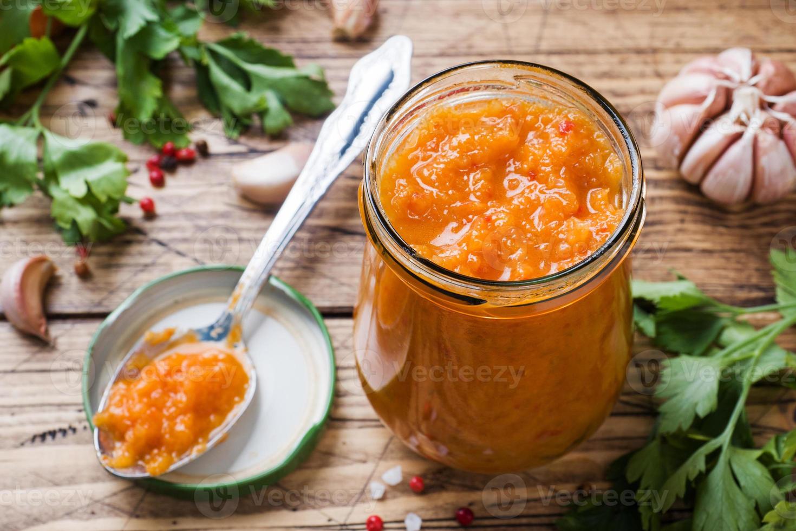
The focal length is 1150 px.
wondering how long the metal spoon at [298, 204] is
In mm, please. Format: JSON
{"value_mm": 155}

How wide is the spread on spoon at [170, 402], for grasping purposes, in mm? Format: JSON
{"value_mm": 33}

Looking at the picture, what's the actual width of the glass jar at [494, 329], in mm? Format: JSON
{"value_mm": 67}

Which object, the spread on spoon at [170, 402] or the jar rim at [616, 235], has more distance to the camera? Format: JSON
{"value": "spread on spoon"}

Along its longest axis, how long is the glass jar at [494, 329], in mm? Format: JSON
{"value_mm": 100}

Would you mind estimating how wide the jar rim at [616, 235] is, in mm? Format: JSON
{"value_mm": 63}

